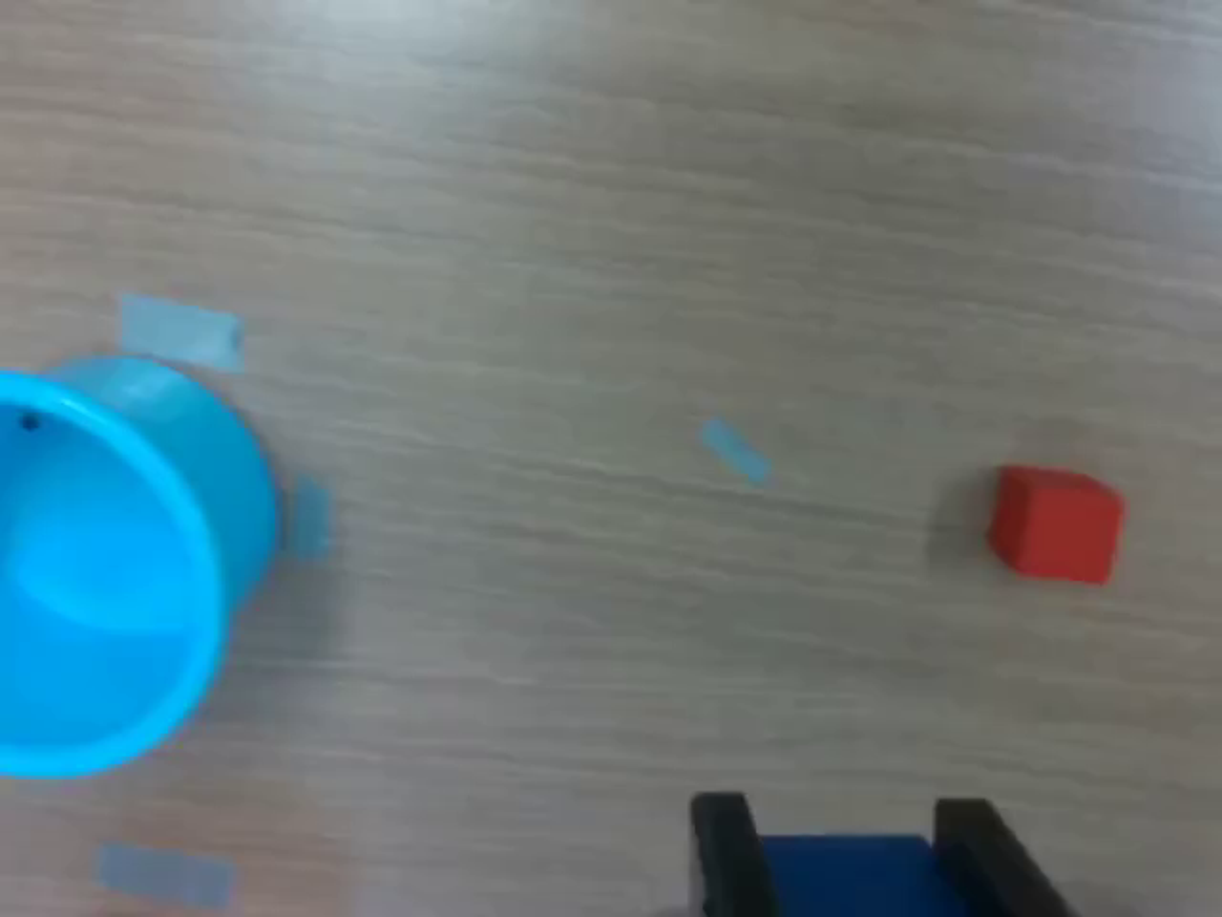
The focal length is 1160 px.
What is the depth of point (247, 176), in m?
0.318
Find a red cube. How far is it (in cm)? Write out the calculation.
Pixel: (1054, 530)
Edges: (994, 514), (1118, 535)
Span in pixels = sqrt((1118 - 994)^2 + (535 - 514)^2) = 126 px
True span ≈ 3.3 cm
Depth = focal length * true span / span in pixels = 1160 * 3.3 / 126 = 30.4 cm
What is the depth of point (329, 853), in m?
0.375
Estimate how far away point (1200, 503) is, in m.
0.339
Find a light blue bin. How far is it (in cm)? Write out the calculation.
Pixel: (86, 669)
Edges: (139, 360), (139, 753)
Span in pixels = 753 - 360 = 393 px
True span ≈ 10.5 cm
Depth = focal length * true span / span in pixels = 1160 * 10.5 / 393 = 31.0 cm
